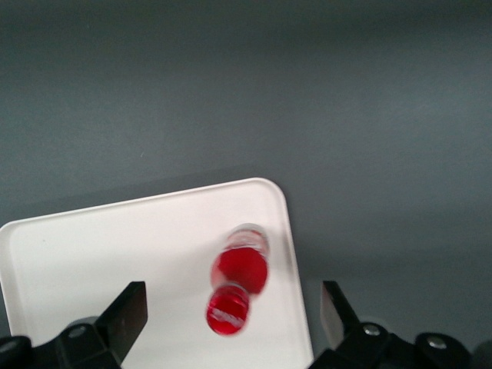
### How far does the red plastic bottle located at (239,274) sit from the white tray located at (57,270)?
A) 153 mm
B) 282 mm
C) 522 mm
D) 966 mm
B

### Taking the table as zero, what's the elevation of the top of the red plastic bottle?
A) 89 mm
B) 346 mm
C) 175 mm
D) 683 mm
C

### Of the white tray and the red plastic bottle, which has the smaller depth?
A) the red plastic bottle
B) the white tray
A

